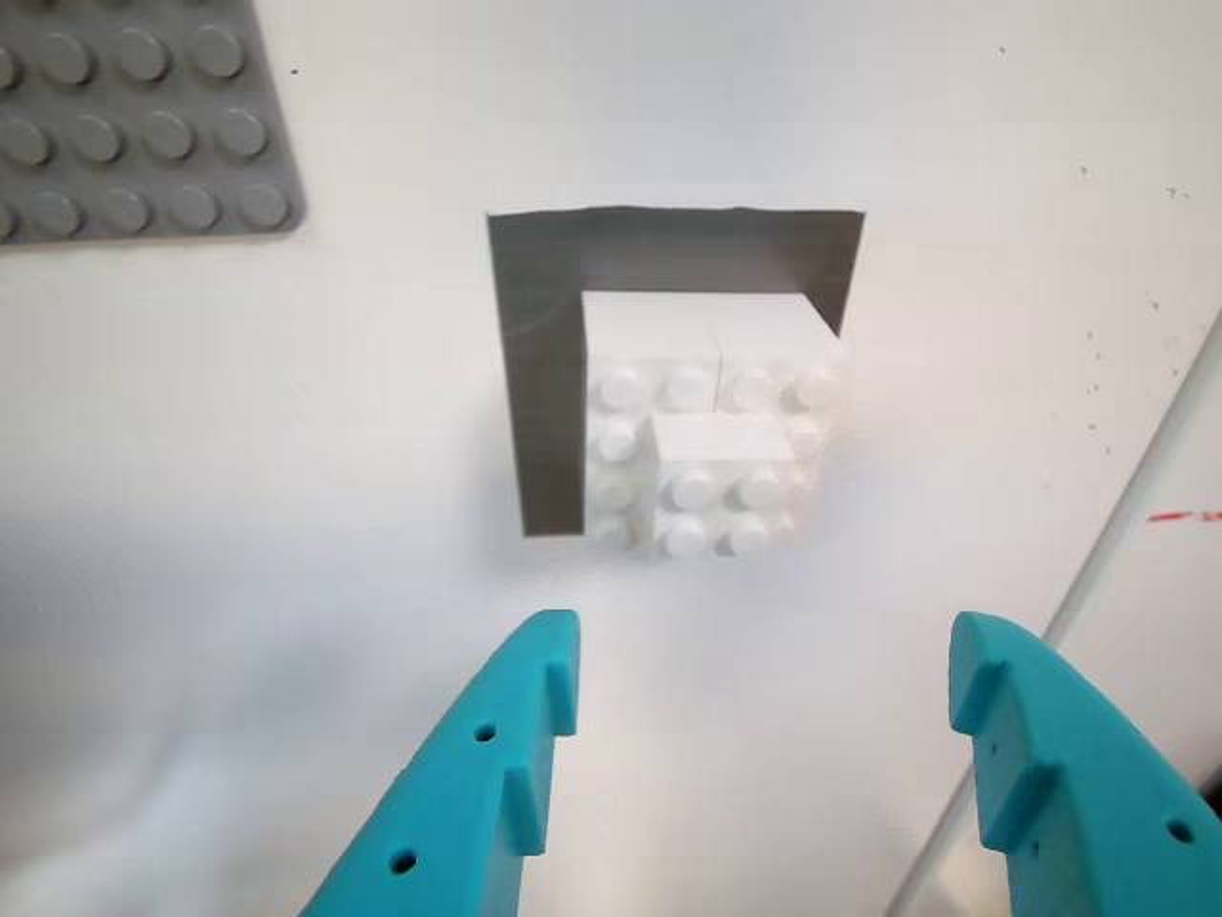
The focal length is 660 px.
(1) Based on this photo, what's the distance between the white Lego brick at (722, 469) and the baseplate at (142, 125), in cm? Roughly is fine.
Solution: 7 cm
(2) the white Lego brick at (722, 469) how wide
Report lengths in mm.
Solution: 18 mm
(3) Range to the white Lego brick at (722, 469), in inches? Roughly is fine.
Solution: 3 in
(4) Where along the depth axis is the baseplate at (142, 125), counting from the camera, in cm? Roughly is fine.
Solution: 7 cm
